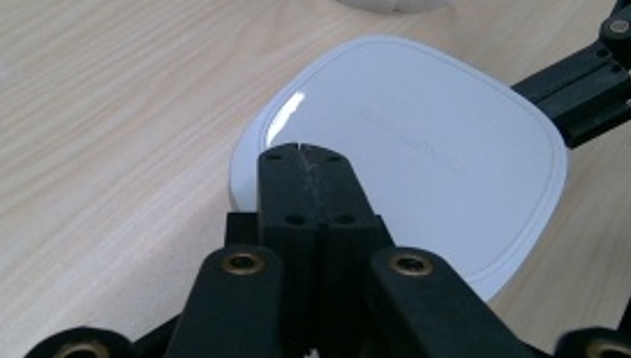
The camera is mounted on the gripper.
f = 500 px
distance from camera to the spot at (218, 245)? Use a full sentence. The spot at (218, 245) has a depth from the camera of 9.2 inches.
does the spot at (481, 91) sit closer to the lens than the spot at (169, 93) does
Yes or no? Yes
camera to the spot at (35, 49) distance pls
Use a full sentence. In this image, the depth of the spot at (35, 49) is roughly 11.4 inches.
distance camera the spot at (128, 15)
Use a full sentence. The spot at (128, 15) is at a depth of 12.7 inches.
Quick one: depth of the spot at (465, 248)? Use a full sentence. The distance between the camera and the spot at (465, 248) comes out to 4.2 inches.
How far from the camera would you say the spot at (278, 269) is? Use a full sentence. The distance between the camera and the spot at (278, 269) comes out to 2.9 inches.
